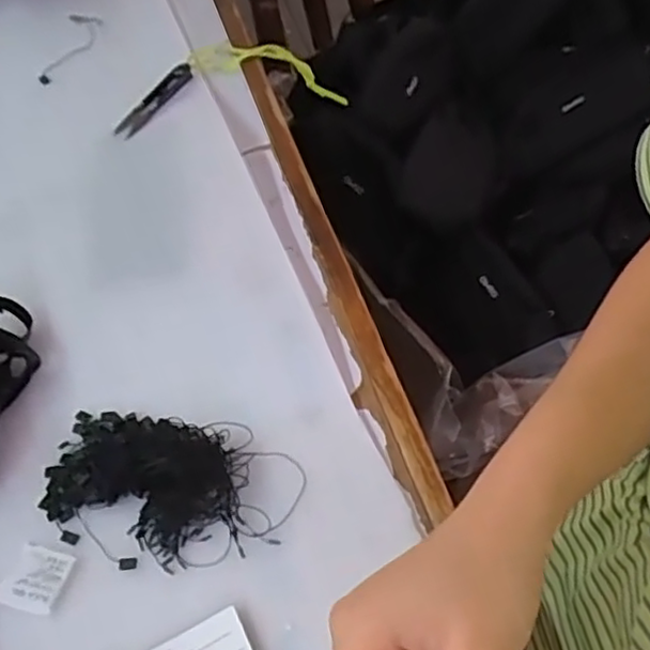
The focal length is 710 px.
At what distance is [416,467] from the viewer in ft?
1.449

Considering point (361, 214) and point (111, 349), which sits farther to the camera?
point (361, 214)

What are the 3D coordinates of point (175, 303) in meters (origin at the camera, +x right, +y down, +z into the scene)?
(-0.108, -0.012, 0.557)

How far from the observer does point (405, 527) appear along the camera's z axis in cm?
41.1

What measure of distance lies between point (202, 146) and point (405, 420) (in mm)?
313

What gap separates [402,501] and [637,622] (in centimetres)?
15.5

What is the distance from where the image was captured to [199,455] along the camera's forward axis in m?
0.452

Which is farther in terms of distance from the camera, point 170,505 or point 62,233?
point 62,233

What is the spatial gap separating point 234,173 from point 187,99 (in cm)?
9.8

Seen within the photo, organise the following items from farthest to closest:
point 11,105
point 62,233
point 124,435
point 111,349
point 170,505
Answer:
1. point 11,105
2. point 62,233
3. point 111,349
4. point 124,435
5. point 170,505

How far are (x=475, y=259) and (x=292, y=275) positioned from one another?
0.969ft

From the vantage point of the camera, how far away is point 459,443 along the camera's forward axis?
656 millimetres

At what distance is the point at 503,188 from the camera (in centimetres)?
82.4

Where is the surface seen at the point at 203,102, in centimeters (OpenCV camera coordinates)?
(-10.0, -18.4, 68.3)

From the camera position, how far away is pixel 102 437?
479 mm

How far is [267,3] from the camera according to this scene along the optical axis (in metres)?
1.235

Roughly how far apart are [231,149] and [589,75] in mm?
471

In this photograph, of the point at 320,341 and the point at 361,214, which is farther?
the point at 361,214

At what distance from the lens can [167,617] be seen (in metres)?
0.400

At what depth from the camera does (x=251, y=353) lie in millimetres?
516

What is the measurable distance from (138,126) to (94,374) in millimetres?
247

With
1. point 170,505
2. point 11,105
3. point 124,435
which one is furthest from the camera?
point 11,105

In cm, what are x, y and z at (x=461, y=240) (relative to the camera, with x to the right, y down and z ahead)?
(14.7, -8.5, 77.9)
